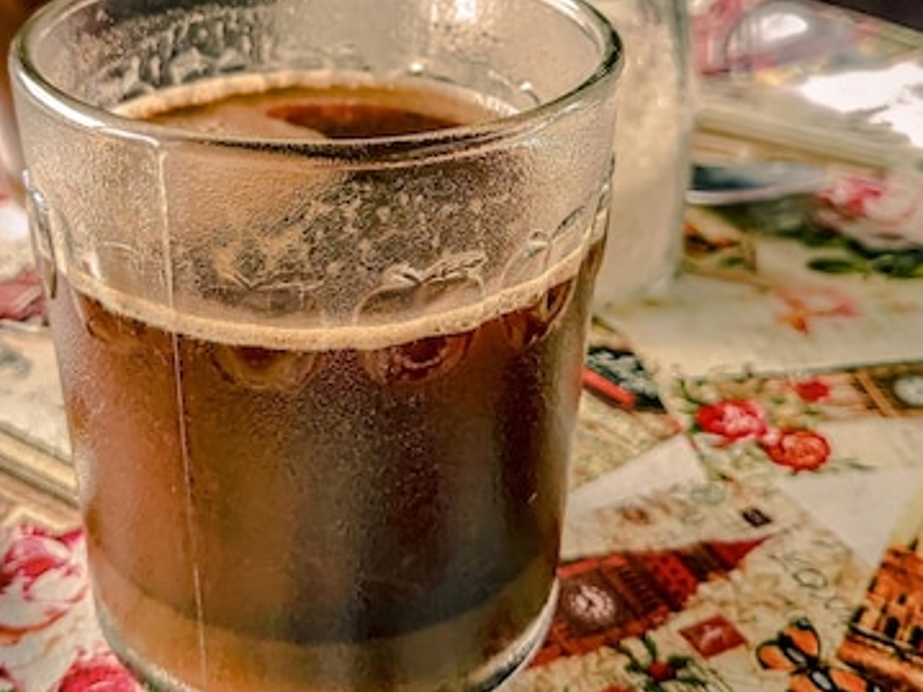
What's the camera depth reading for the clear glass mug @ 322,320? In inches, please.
11.4
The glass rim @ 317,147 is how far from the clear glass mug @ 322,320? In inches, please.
1.0
